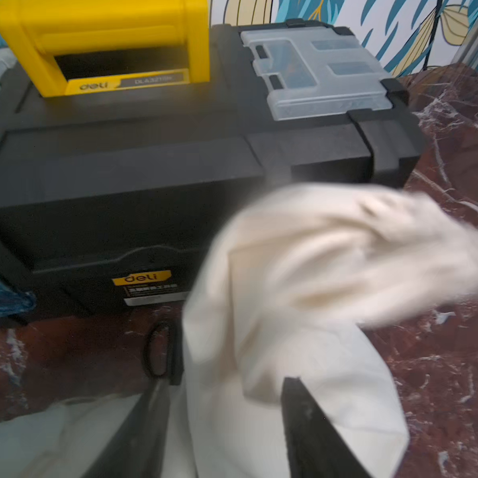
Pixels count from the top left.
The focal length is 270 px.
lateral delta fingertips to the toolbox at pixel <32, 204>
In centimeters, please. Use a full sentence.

With respect to the gripper tips, the lateral displacement of the toolbox is 11.2 centimetres left.

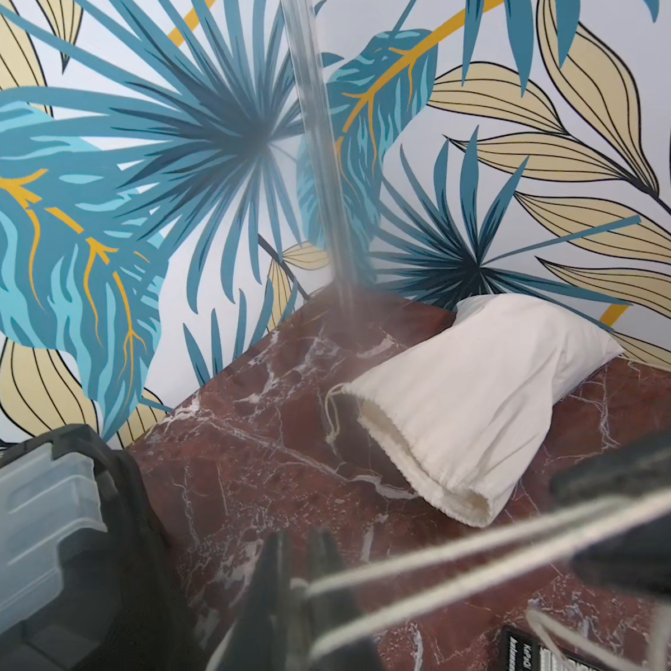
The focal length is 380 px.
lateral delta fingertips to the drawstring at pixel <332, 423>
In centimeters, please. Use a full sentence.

With respect to the gripper tips, the lateral displacement of the drawstring at pixel <332, 423> is 4.7 centimetres right.

